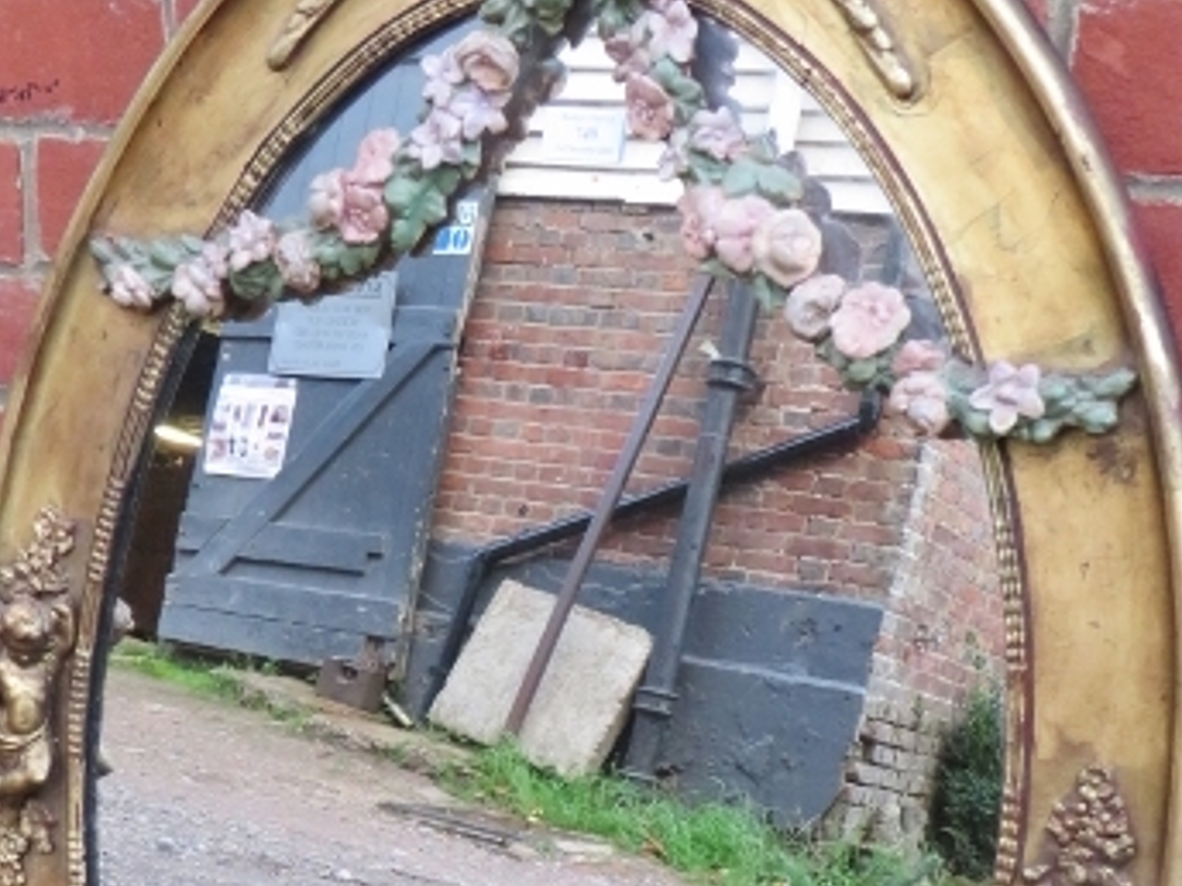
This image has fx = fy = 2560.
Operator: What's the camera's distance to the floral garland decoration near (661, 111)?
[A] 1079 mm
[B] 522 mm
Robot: A
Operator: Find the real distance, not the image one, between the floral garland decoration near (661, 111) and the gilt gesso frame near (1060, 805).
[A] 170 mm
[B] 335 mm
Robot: B
